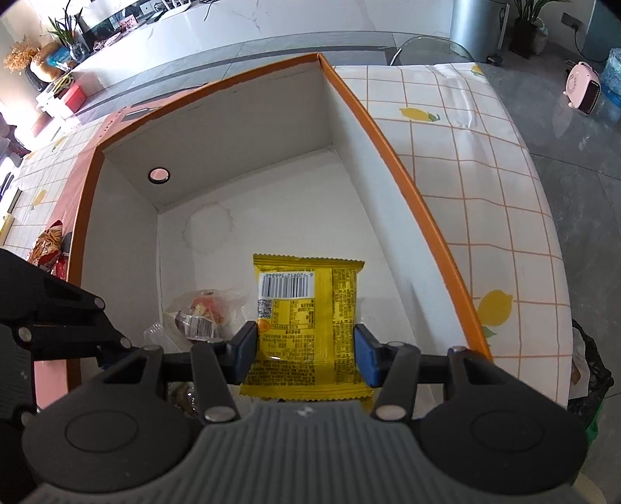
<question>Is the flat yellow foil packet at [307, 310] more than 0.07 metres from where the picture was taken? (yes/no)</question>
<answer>Yes.</answer>
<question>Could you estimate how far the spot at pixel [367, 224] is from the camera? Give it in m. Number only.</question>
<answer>0.246</answer>
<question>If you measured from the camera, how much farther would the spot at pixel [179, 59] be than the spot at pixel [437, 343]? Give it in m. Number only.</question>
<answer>1.169</answer>
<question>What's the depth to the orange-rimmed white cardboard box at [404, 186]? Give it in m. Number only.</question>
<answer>0.135</answer>
